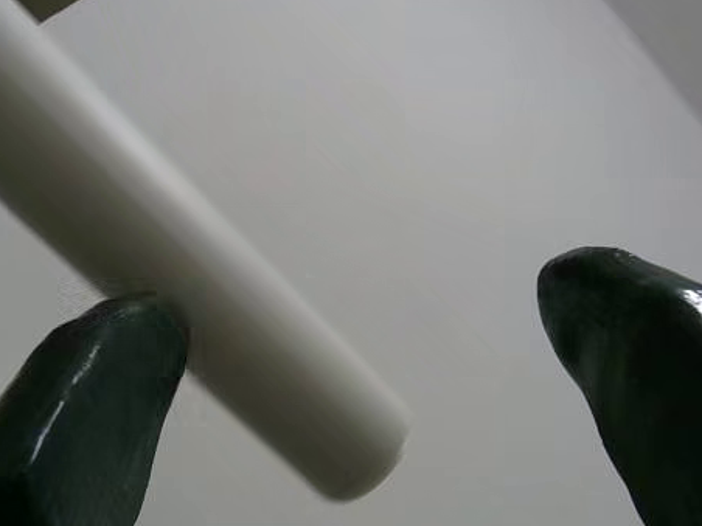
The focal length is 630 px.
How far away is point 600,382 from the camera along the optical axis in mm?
90

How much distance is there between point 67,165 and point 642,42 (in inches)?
37.42

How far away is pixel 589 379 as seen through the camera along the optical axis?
0.093m

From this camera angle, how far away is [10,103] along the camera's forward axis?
0.083 metres

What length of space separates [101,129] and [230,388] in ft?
0.178

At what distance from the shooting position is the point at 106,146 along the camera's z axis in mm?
87

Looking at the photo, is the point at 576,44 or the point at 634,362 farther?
the point at 576,44

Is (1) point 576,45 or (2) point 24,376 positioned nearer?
(2) point 24,376

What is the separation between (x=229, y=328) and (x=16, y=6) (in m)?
0.056

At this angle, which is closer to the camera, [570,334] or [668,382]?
[668,382]

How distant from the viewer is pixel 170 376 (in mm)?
86

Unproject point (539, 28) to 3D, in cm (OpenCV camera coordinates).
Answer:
(24.9, -31.2, 83.9)

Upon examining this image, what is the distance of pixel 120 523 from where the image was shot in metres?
0.076

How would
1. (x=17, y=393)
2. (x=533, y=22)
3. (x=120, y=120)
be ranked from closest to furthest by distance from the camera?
(x=17, y=393) < (x=120, y=120) < (x=533, y=22)

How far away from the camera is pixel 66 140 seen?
0.278ft

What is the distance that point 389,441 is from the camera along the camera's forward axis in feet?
0.356

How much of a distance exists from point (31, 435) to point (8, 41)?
0.054 meters

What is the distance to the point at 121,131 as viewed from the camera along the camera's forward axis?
0.293 ft

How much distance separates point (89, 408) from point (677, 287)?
68 millimetres

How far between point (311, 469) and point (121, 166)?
0.197ft

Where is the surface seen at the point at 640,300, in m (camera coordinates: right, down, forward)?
(0.035, 0.004, 0.079)

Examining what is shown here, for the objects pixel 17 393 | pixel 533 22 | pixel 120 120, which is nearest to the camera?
pixel 17 393

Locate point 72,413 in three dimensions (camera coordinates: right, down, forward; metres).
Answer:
(-0.029, 0.016, 0.064)
